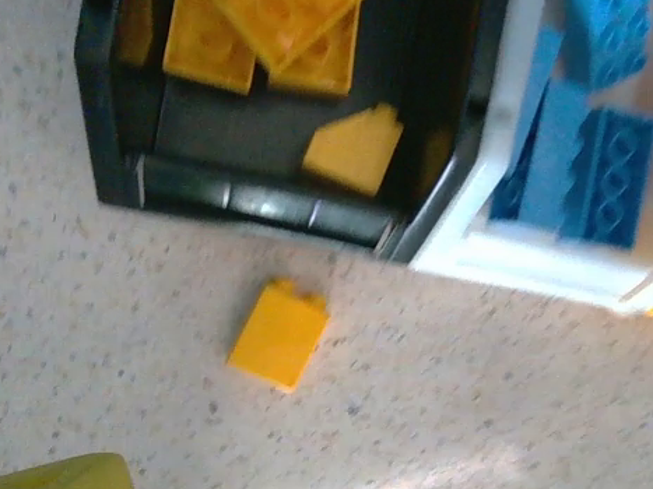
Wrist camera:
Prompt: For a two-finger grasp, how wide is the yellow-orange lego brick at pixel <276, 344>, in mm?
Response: 31 millimeters.

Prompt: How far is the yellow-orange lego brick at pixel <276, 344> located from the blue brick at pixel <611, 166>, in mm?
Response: 173 millimeters.

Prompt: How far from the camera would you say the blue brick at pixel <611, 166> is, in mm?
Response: 253 millimeters.

